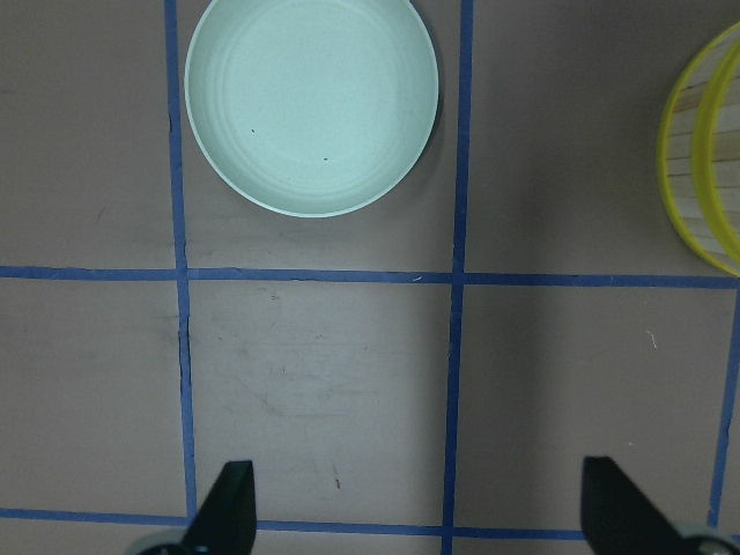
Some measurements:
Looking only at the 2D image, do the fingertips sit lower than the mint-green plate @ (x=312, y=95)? Yes.
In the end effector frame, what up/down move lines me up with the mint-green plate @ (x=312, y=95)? Up: 17.8 centimetres.
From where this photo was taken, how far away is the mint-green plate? Approximately 43.9 centimetres.
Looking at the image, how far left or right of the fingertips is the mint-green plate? Left: 6.2 centimetres.
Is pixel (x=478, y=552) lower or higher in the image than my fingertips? Lower.
